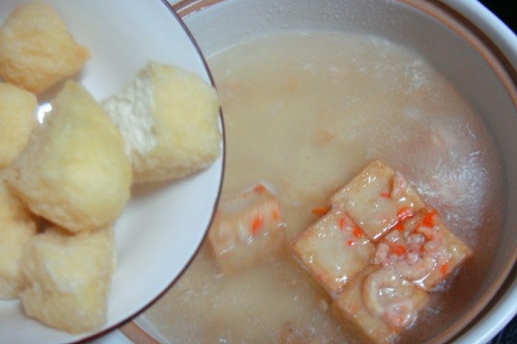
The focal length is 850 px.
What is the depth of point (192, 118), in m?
0.25
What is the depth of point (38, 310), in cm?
23.8
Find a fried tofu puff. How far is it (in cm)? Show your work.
Position in the image: (74, 166)
Edge pixels: (70, 81), (74, 231)
Apparent size = √((74 − 70)² + (231 − 81)²) = 150 px
Actual size ≈ 4.2 cm
Distance = focal length × actual size ÷ apparent size = 850 × 4.2 ÷ 150 = 23.8 cm
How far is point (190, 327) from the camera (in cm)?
29.9
